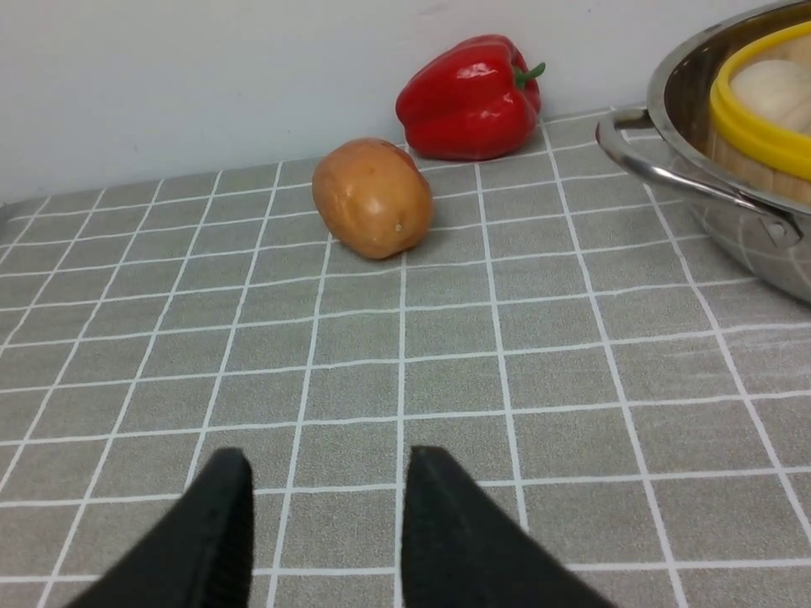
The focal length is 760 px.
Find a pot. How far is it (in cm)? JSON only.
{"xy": [783, 237], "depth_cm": 30.9}
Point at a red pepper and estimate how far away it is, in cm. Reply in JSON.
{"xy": [467, 106], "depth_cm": 47.6}
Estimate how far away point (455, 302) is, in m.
0.392
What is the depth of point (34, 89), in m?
0.549
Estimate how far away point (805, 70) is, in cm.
34.6
